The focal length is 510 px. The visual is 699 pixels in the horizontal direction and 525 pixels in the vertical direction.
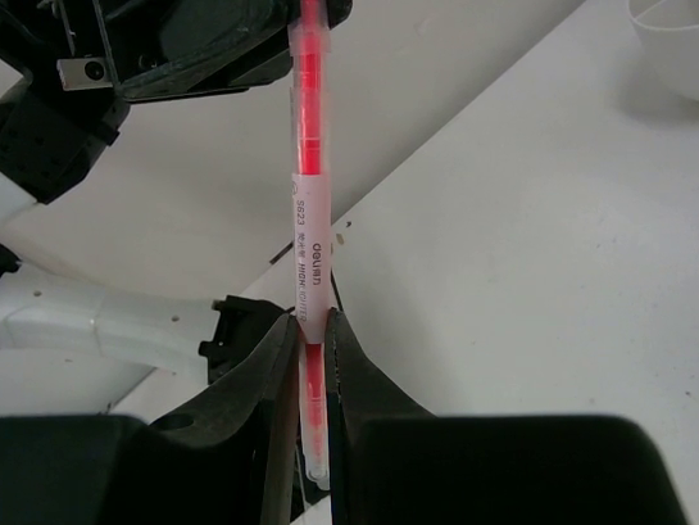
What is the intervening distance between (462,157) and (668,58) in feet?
0.826

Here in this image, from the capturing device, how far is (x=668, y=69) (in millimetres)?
398

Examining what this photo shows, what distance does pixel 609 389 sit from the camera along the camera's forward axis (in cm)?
34.4

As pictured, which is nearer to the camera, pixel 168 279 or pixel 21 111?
pixel 21 111

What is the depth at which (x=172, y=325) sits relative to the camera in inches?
16.81

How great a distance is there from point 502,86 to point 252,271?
1.441 ft

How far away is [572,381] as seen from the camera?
365 millimetres

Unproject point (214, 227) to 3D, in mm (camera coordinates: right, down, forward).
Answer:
(-195, -50, 727)

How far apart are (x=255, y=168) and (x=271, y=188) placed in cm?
3.6

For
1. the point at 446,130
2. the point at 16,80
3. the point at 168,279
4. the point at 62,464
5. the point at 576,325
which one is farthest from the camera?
the point at 168,279

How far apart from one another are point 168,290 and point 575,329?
58.9 cm

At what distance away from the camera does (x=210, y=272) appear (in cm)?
76.8

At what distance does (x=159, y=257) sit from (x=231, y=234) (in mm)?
111

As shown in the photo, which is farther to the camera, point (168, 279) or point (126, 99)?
point (168, 279)

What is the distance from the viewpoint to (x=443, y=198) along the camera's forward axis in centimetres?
59.2

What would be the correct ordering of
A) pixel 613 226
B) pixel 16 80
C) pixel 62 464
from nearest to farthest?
pixel 62 464, pixel 613 226, pixel 16 80

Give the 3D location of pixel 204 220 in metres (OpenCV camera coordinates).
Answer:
(-0.207, -0.061, 0.717)

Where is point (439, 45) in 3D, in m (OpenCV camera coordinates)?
(0.115, -0.278, 0.647)

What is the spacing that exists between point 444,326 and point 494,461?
1.493 ft

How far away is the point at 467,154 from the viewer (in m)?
0.607

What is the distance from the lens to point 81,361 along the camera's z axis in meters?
0.828

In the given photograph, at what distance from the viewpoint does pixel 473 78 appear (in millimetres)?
679

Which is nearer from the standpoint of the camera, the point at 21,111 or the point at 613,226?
the point at 21,111
